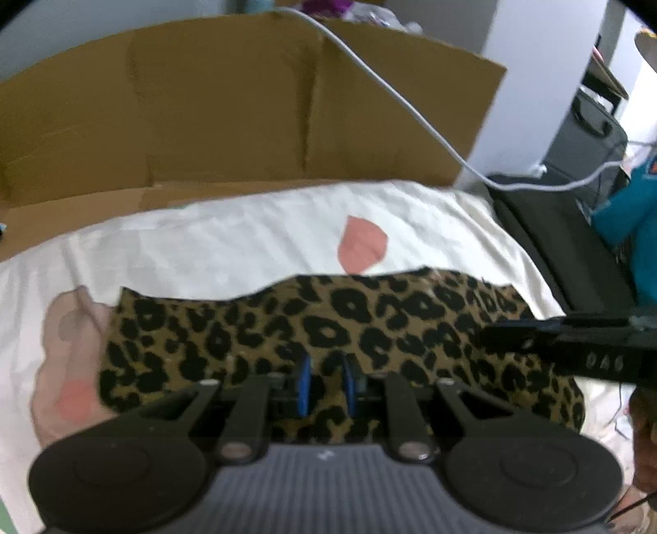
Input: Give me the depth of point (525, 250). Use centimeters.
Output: About 33.2 centimeters.
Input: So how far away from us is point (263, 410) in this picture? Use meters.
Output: About 0.077 meters.
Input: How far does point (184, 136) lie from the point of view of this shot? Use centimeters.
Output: About 31.2 centimeters.
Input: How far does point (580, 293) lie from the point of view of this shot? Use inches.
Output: About 11.2 inches.
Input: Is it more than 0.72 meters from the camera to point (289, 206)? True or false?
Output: False.
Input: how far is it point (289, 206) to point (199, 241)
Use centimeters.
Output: About 10.6 centimeters.
